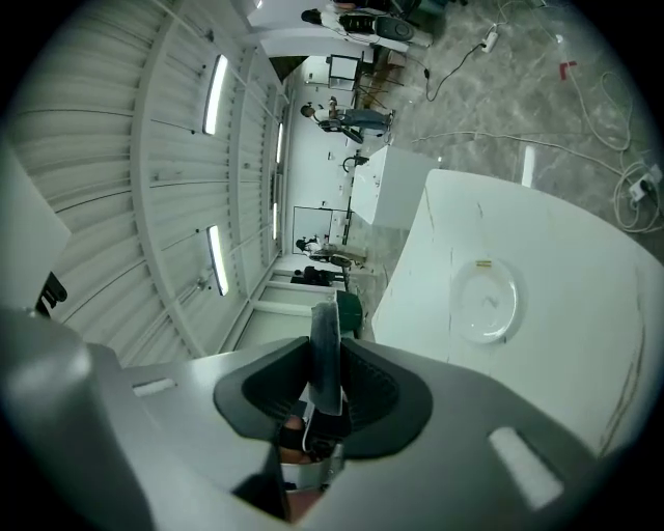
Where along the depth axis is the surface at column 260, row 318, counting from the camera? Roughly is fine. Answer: 3.9 m.
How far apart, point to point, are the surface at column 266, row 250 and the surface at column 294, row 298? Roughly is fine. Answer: 1.8 m.
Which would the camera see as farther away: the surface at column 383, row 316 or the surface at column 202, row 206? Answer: The surface at column 202, row 206.
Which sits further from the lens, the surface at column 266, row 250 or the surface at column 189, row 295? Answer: The surface at column 266, row 250.
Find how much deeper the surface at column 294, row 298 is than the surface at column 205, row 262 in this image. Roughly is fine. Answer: 2.4 m.
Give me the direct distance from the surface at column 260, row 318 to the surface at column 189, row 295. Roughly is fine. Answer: 2.2 m.
